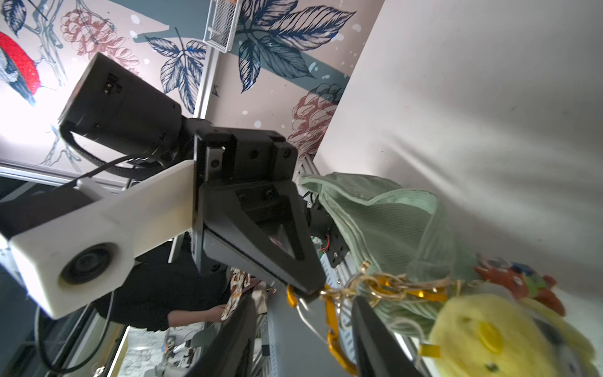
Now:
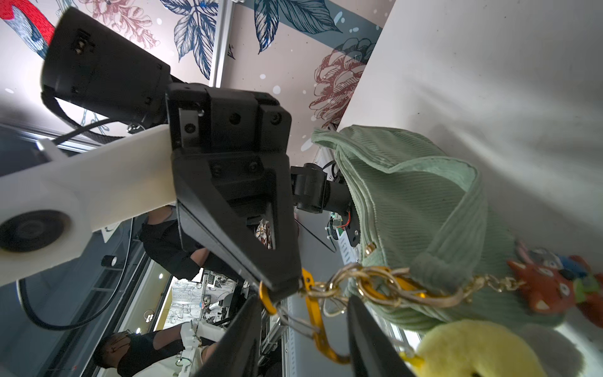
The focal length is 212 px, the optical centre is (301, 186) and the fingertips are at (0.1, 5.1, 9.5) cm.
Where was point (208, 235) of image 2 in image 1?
[239, 255]
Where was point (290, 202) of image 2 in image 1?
[304, 222]
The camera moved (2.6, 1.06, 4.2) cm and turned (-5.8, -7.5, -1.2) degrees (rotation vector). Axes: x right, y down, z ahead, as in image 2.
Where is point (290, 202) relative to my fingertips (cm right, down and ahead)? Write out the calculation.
Same point in image 1: (304, 222)
Lens distortion: small
Corrected for the turn = (304, 222) rotated by (5.8, 7.5, 1.2) degrees = (331, 201)
Shift in x = 331 - 290 = 41 px
Pixels from centre = 331 - 301 = 30 px
Depth = (focal length × move right - pixels from centre × move ahead) / shift = (212 × 2.6 - 30 × 4.2) / 41 = (551.2 - 126) / 41 = 425.2 / 41 = 10.4 cm
Right of the camera = (x - centre x) × depth / focal length = (290 - 301) × 10.4 / 212 = -0.5 cm
Down from the camera = (y - centre y) × depth / focal length = (202 - 186) × 10.4 / 212 = 0.8 cm
From the fingertips = (right, down, depth) - fingertips = (-0.5, 0.8, 10.4) - (0.1, 5.1, 9.5) = (-0.6, -4.3, 0.9) cm
Between the fingers? no
